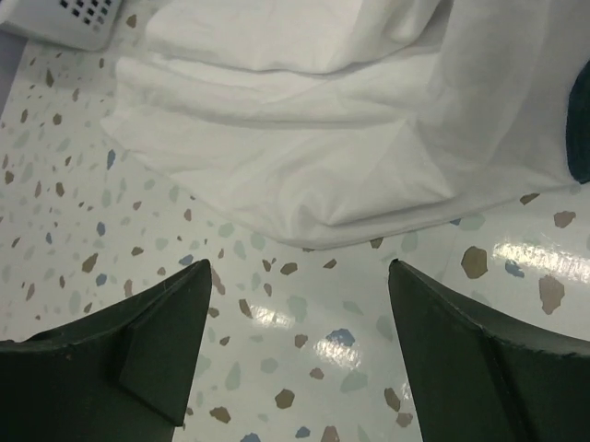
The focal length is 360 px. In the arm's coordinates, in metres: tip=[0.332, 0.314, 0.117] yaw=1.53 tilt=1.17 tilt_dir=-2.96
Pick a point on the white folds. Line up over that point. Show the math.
White folds: pixel (305, 138)
Where the gripper would land: (370, 286)
Offset right in the picture ≈ -0.044 m
Offset up in the picture ≈ 0.112 m
Picture right, in the arm's axes = (cos(yaw), sin(yaw)) = (cos(1.53), sin(1.53)) = (0.041, 0.999)
Picture up, in the arm's axes = (-sin(yaw), cos(yaw)) = (-0.999, 0.041)
Move = offset right · picture right + offset up · picture up = -0.044 · (0.041, 0.999) + 0.112 · (-0.999, 0.041) = (-0.114, -0.039) m
Target = tip + move = (0.332, 0.314) + (-0.114, -0.039) = (0.218, 0.275) m
Length of the move = √((-0.114)² + (-0.039)²) = 0.120 m
Already lined up (within 0.02 m)? 0.120 ≥ 0.02, so no
